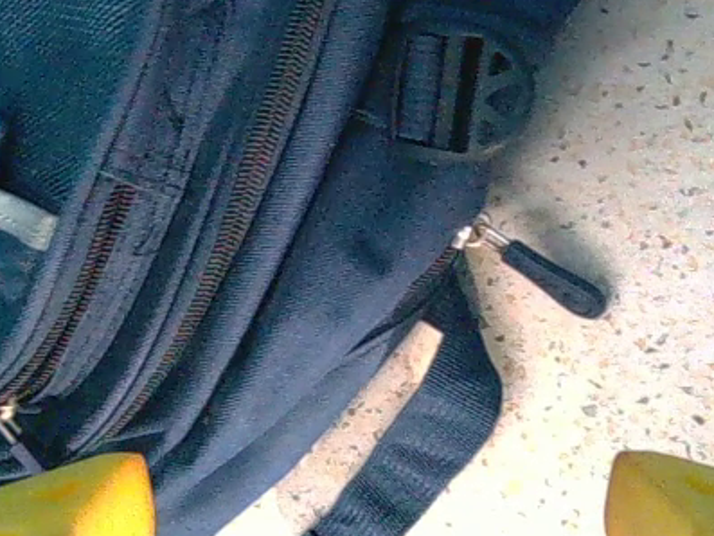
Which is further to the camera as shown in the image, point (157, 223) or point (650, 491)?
point (157, 223)

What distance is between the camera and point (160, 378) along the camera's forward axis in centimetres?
19.4

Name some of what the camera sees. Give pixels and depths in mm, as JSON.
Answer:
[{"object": "buckle", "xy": [464, 90], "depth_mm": 156}]

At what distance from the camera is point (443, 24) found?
0.158m

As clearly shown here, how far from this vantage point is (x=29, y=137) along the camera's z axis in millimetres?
185

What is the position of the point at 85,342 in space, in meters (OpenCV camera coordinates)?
(-0.071, 0.019, 0.186)

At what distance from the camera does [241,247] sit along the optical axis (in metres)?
0.181

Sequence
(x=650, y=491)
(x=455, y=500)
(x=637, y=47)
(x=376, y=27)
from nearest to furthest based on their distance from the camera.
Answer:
(x=650, y=491) < (x=376, y=27) < (x=637, y=47) < (x=455, y=500)

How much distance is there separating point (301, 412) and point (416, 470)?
39 mm

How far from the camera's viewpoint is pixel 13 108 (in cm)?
19.2

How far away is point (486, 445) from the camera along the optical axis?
210 millimetres

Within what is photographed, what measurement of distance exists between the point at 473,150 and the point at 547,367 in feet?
0.244

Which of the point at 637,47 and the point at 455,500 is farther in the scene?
the point at 455,500

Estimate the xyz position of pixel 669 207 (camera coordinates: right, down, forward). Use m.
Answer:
(0.082, -0.016, 0.181)

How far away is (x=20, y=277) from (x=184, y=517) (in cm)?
8.8

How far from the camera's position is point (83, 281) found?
17.6 cm

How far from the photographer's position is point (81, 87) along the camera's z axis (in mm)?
172

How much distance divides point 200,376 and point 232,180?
5.4cm
